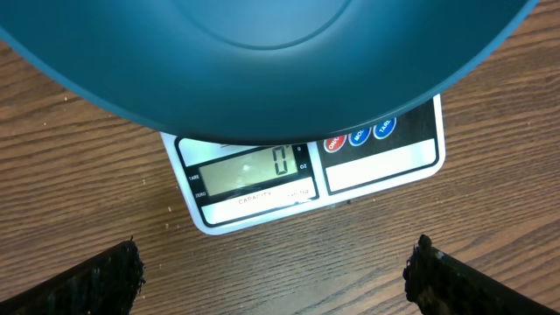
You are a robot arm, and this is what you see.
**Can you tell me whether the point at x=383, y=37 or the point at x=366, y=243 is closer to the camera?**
point at x=383, y=37

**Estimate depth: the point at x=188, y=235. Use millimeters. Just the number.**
179

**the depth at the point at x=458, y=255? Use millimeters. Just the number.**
191

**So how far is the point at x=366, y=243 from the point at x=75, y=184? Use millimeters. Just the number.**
185

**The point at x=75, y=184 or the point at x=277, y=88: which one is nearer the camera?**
point at x=277, y=88

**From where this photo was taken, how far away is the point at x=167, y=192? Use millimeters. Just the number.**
174

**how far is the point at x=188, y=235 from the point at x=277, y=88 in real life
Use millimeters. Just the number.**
114

